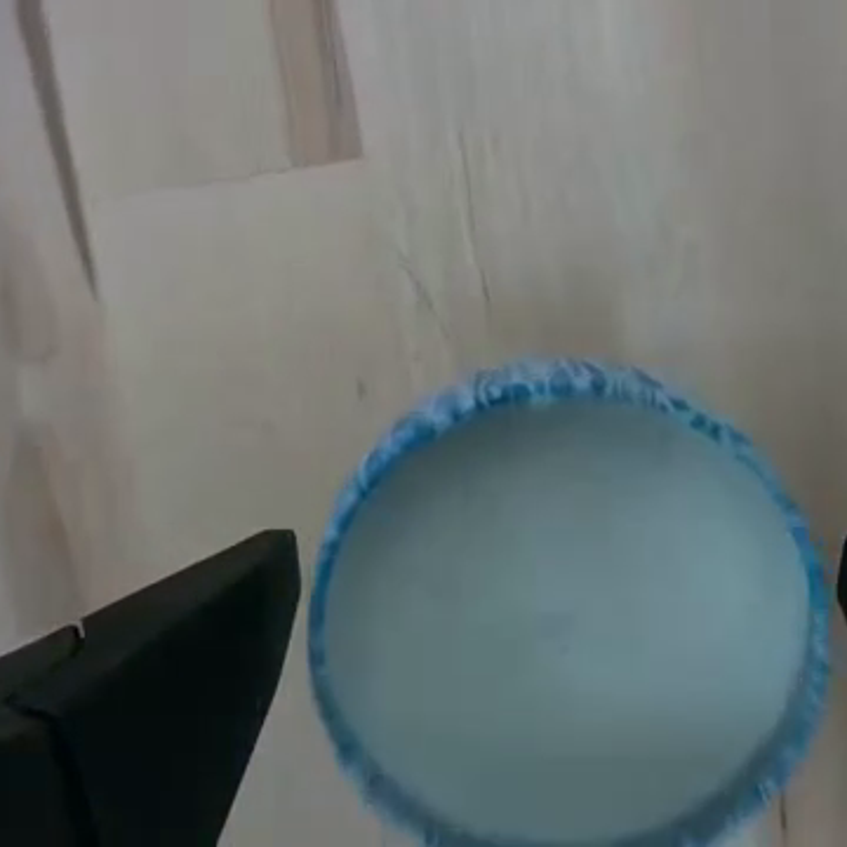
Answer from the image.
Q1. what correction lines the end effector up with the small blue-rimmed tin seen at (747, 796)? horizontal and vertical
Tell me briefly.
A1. Roughly 1.5 cm right and 0.7 cm down.

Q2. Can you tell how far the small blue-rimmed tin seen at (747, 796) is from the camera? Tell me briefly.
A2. Around 7.9 cm.

